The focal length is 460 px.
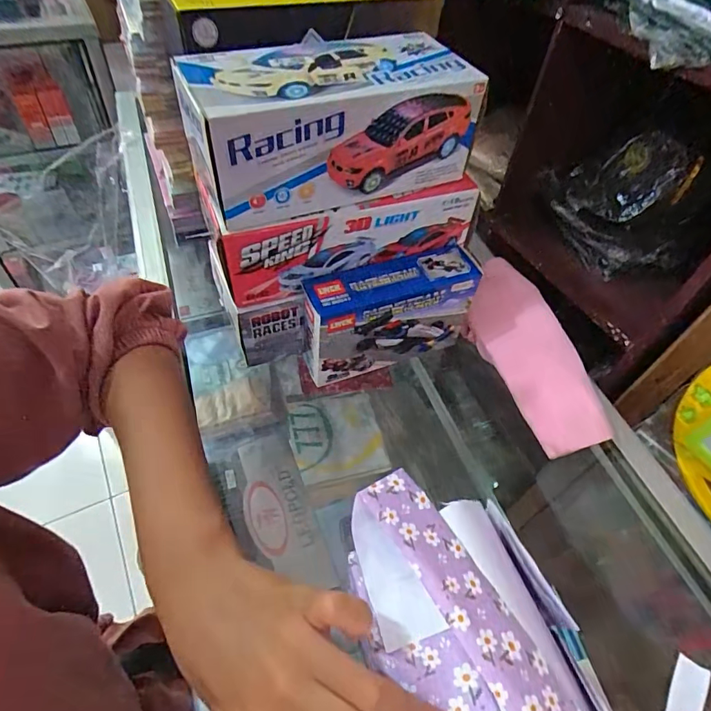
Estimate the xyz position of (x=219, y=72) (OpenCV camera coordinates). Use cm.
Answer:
(-8.1, -16.9, 27.7)

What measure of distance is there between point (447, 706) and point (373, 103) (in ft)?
1.06

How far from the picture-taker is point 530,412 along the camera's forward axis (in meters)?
0.39

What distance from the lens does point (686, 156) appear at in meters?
0.67

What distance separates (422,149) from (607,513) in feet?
2.43

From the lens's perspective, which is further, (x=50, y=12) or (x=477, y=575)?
(x=50, y=12)

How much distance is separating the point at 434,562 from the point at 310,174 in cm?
24.1

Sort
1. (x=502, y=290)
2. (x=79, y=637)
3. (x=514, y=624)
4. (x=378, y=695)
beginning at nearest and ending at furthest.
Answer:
(x=378, y=695) < (x=514, y=624) < (x=79, y=637) < (x=502, y=290)

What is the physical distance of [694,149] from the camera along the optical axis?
661 mm

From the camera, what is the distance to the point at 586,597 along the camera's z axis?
0.81 metres

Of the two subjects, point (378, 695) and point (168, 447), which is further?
point (168, 447)

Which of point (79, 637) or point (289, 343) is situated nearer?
point (79, 637)

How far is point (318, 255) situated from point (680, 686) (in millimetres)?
379

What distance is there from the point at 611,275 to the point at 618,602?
54.2 cm

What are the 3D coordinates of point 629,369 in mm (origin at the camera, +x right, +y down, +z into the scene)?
(407, 21, 689)

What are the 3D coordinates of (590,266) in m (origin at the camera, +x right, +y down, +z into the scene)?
(0.385, -0.145, 0.758)

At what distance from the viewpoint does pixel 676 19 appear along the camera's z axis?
0.49 metres

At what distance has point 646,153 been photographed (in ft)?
2.31

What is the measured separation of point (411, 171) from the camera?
34.2cm

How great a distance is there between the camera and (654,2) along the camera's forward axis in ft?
1.73

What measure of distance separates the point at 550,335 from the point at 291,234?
25.5 centimetres

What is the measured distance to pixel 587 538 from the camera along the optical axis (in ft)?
2.71

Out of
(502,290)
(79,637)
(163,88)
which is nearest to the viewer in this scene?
(79,637)
